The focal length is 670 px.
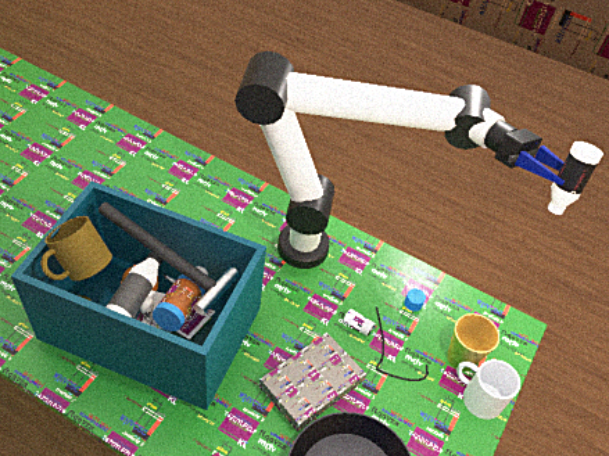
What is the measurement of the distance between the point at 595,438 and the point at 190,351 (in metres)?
1.45

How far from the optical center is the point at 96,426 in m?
1.24

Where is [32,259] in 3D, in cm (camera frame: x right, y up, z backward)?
(-49.0, -5.8, -119.9)

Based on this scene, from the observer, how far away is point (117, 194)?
131.9 cm

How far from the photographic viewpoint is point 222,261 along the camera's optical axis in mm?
1342

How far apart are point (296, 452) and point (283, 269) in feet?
1.45

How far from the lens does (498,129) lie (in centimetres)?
133.3

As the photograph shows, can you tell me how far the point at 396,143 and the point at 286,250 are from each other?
1357 millimetres

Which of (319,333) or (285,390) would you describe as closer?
(285,390)

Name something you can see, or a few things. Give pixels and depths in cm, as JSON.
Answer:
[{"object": "mug", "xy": [494, 381], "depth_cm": 136.6}, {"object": "bottle", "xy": [136, 287], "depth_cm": 122.7}]

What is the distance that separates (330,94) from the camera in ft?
4.08

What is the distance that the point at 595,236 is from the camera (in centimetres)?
253.2

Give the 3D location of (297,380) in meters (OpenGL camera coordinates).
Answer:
(-0.014, -0.302, -1.306)

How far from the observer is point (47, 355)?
4.327ft

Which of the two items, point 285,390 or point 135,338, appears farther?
point 285,390

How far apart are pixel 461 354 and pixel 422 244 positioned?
1091 mm

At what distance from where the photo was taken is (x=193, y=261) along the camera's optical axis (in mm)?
1382
